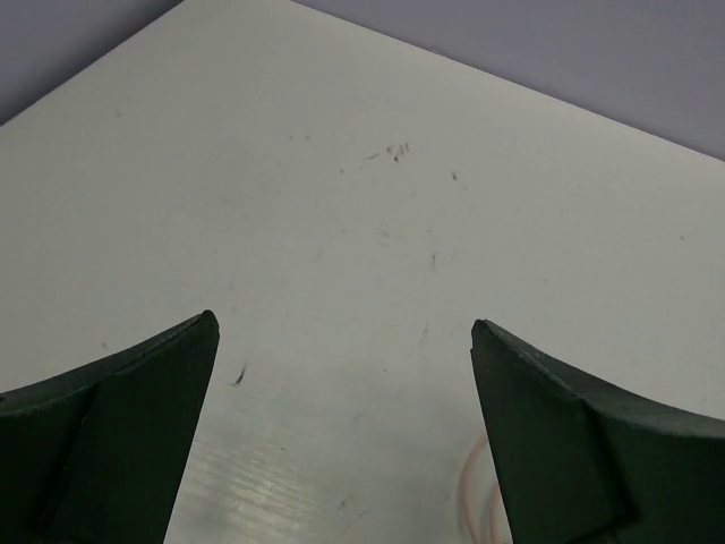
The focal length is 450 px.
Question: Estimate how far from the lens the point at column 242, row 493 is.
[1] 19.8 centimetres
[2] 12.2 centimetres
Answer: 1

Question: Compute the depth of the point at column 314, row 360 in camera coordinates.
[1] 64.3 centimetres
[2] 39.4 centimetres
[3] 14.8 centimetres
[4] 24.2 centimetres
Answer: 4

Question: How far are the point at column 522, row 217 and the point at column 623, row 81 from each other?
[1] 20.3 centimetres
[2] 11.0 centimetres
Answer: 1

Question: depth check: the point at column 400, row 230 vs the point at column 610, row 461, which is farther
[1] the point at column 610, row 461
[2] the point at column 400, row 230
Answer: 2

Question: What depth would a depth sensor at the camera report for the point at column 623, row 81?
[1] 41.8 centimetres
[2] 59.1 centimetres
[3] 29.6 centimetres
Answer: 1

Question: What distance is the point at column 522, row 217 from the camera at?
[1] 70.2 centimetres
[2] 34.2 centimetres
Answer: 2

